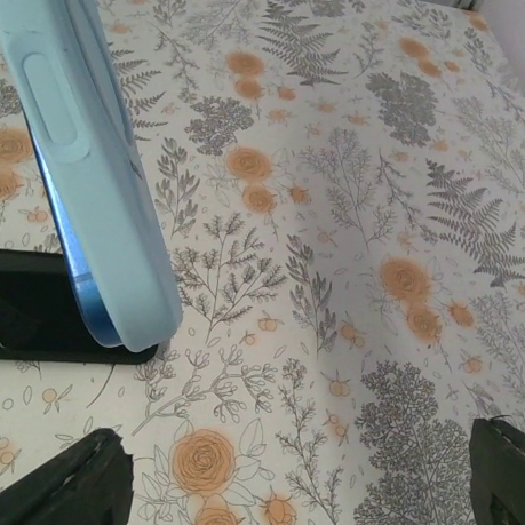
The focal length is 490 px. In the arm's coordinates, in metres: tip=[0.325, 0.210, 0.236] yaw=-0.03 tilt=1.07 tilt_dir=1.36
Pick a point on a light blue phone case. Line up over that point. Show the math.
Light blue phone case: pixel (47, 29)
Going straight down, the gripper lands: below the image
Offset right in the image ≈ -0.062 m
Offset up in the image ≈ 0.068 m
Image right, in the arm's axes = (cos(yaw), sin(yaw)) = (cos(-0.03), sin(-0.03)) = (1.000, -0.030)
Image up, in the arm's axes = (-sin(yaw), cos(yaw)) = (0.030, 1.000)
Move = offset right * image right + offset up * image up = -0.062 * (1.000, -0.030) + 0.068 * (0.030, 1.000) = (-0.060, 0.070) m
Target = tip + move = (0.325, 0.210) + (-0.060, 0.070) = (0.265, 0.280) m
Distance to move = sqrt((-0.060)^2 + 0.070^2) = 0.092 m
Lined up before the move (within 0.02 m)? 0.092 >= 0.02, so no
